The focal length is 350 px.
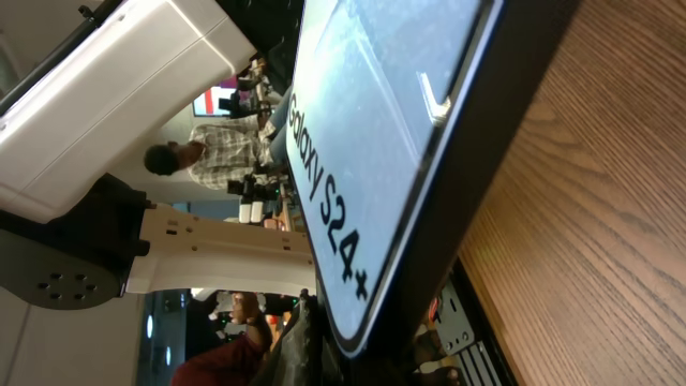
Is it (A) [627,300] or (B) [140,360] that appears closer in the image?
(A) [627,300]

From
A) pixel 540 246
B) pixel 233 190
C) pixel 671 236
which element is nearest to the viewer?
pixel 671 236

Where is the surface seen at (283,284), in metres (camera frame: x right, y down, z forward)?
(-0.054, 0.091, 0.338)

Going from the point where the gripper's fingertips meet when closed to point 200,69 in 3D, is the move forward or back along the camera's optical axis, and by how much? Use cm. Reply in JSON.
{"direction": "forward", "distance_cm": 9.1}

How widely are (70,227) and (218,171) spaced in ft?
5.553

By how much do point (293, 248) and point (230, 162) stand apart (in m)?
1.667

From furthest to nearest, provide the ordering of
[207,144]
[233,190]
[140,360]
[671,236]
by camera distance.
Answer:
[140,360], [207,144], [233,190], [671,236]

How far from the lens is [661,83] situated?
0.229m

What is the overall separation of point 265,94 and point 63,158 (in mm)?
2392

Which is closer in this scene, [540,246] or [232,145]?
[540,246]

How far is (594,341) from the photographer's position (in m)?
0.274

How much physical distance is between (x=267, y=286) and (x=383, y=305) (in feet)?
1.009

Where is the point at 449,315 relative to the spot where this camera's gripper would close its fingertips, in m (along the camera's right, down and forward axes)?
(0.133, 0.116, 0.324)

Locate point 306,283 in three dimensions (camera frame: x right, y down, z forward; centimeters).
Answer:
(-3.3, 9.2, 34.6)

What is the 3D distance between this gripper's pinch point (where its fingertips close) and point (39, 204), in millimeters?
219

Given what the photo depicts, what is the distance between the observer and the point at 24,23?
301.7 cm

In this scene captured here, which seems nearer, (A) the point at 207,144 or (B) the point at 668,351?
(B) the point at 668,351

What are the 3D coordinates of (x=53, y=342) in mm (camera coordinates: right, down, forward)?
(-2469, 1304, 2971)

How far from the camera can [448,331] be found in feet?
1.385

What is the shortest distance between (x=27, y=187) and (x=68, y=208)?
0.027 metres

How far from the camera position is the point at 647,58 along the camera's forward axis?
0.773 ft

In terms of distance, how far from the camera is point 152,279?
27.8cm

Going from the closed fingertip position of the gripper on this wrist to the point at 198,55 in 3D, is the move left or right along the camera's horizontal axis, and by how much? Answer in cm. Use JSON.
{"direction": "left", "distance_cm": 7.3}

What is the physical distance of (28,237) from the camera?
0.212m

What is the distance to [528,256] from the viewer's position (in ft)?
1.093

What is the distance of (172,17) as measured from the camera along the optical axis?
0.169m

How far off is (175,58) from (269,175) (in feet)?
5.544
